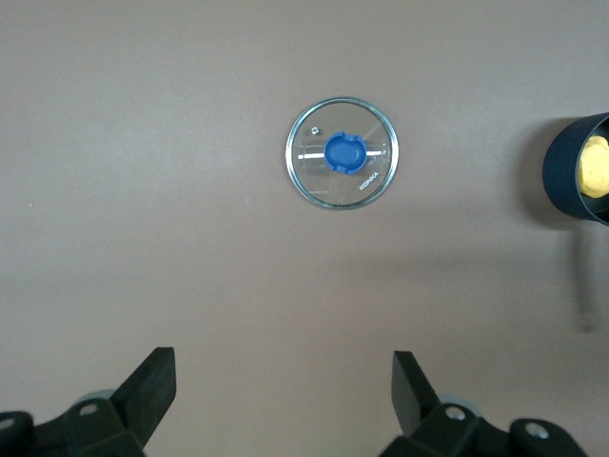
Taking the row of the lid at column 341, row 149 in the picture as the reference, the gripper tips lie below it.
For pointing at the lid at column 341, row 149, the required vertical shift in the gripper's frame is up.
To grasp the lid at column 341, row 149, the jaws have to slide right.
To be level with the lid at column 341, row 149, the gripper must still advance 0.377 m.
